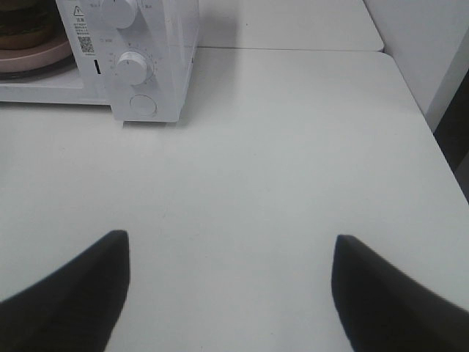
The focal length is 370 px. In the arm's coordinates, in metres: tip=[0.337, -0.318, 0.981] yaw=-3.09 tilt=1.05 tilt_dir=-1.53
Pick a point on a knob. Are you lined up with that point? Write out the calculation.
Knob: pixel (118, 12)
Spot straight below the gripper: below the image
Gap right in the image ≈ -0.117 m
Gap up in the image ≈ 0.324 m
Image right, in the arm's axes = (cos(yaw), sin(yaw)) = (cos(-3.09), sin(-3.09)) = (-0.999, -0.052)
Image up, in the arm's axes = (-sin(yaw), cos(yaw)) = (0.052, -0.999)
Move = gap right * image right + gap up * image up = -0.117 * (-0.999, -0.052) + 0.324 * (0.052, -0.999) = (0.134, -0.318) m
Goal = tip + move = (0.337, -0.318) + (0.134, -0.318) = (0.471, -0.636) m
Length of the move = sqrt(0.134^2 + (-0.318)^2) = 0.345 m
Lined up (within 0.02 m)? 0.345 >= 0.02, so no
